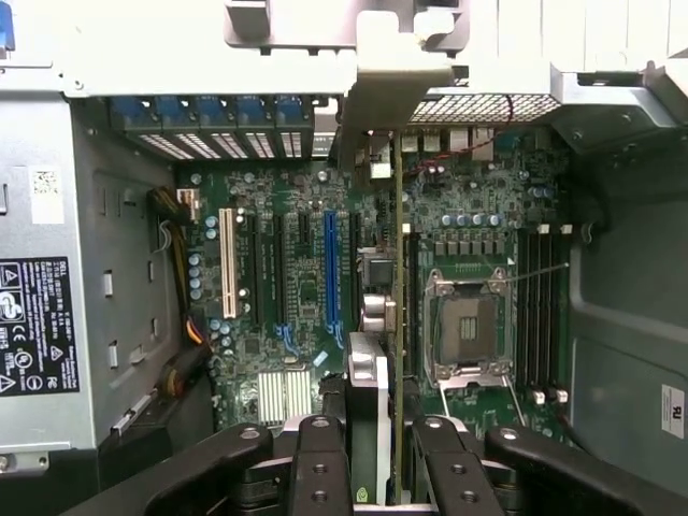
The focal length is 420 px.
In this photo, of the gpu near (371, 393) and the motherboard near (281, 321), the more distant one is the motherboard.
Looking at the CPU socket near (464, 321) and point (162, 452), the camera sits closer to point (162, 452).
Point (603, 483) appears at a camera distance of 82 millimeters.
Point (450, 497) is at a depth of 75 millimeters.
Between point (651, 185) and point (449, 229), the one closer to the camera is point (651, 185).
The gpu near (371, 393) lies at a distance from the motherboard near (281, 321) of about 232 millimeters.
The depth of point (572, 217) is 356 millimeters.
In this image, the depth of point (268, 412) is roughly 347 millimeters.
